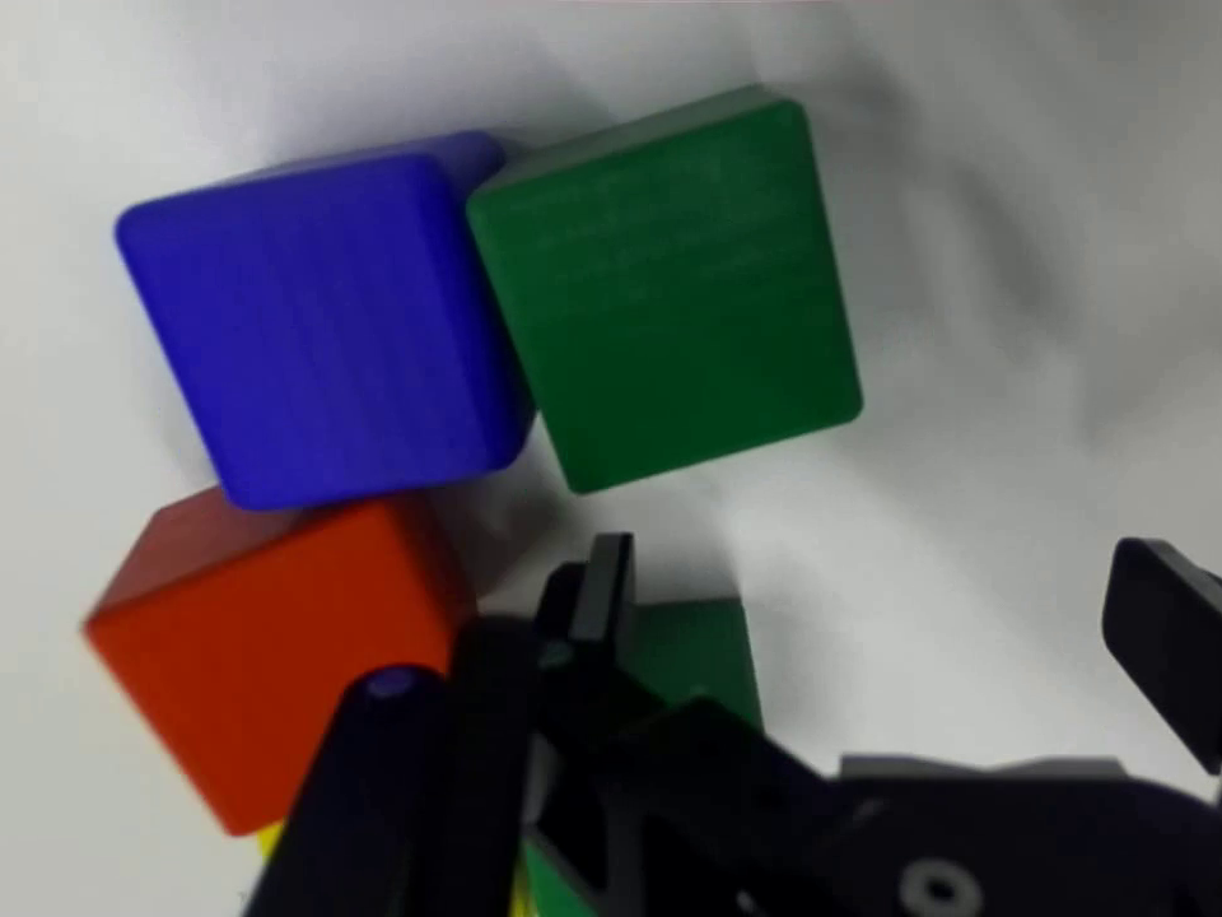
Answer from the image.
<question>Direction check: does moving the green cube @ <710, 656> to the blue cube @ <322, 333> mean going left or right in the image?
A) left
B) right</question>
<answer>A)</answer>
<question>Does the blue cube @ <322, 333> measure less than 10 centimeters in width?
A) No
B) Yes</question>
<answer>B)</answer>
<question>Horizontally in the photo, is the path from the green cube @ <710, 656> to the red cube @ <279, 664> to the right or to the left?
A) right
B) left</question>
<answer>B)</answer>
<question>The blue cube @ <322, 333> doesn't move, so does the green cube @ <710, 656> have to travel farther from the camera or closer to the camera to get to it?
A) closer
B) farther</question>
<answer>A)</answer>
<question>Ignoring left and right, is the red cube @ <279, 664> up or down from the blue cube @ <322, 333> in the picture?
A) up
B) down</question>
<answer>B)</answer>
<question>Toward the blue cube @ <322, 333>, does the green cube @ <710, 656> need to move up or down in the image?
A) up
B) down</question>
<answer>A)</answer>
